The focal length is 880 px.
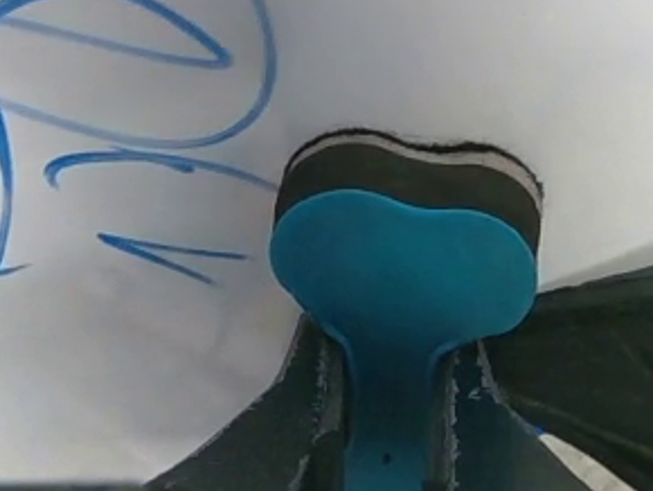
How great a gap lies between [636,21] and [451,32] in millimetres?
24

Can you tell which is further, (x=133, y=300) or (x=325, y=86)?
(x=133, y=300)

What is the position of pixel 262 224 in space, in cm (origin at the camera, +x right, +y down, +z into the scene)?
(-1.0, -0.3, 14.0)

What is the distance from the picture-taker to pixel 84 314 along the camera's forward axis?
0.508 feet

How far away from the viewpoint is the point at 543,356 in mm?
146

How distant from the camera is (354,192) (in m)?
0.114

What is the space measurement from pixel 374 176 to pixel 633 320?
0.169 feet

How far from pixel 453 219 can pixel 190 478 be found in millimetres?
48

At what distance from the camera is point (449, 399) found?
108mm

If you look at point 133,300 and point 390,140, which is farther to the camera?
point 133,300

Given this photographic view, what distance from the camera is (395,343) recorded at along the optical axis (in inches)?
4.87

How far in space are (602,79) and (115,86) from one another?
0.219 ft

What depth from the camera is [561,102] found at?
11.9cm

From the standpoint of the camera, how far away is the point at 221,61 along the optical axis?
12.3 cm

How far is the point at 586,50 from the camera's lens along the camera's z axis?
0.369 ft

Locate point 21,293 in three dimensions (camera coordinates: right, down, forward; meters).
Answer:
(-0.049, 0.008, 0.152)

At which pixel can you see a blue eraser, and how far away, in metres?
(401, 239), 0.116 metres
